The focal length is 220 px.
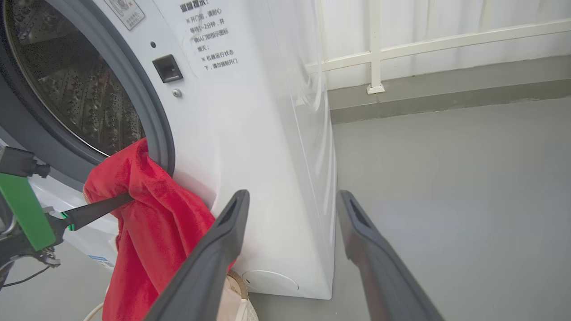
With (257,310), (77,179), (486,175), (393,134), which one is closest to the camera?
(77,179)

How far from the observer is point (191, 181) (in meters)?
0.278

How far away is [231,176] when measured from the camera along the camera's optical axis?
0.760ft

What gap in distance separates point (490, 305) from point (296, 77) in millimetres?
459

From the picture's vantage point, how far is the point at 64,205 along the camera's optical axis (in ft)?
1.221

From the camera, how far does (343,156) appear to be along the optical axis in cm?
76.0

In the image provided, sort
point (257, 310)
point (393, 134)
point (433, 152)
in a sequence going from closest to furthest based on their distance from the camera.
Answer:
point (257, 310) < point (433, 152) < point (393, 134)

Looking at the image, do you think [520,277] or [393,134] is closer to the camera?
[520,277]

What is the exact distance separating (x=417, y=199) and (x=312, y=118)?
1.329 feet

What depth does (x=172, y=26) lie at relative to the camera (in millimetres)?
152

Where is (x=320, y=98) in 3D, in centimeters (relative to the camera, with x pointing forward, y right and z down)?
(41.3, 6.5, -11.6)

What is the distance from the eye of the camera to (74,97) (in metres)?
0.454

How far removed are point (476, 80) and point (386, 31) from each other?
0.392m

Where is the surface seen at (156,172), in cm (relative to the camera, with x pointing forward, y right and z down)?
(25.3, -14.9, 1.4)

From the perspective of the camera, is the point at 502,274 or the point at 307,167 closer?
the point at 307,167

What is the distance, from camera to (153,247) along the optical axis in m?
0.254

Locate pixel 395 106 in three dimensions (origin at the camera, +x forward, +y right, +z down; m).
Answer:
(0.837, 0.420, -0.207)

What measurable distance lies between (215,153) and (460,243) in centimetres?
49.3

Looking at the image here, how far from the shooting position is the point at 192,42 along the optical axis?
0.156 metres

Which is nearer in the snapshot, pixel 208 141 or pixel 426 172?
pixel 208 141

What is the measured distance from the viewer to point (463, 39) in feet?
2.432

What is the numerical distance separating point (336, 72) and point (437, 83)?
395 millimetres

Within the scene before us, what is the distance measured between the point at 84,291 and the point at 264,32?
795 millimetres
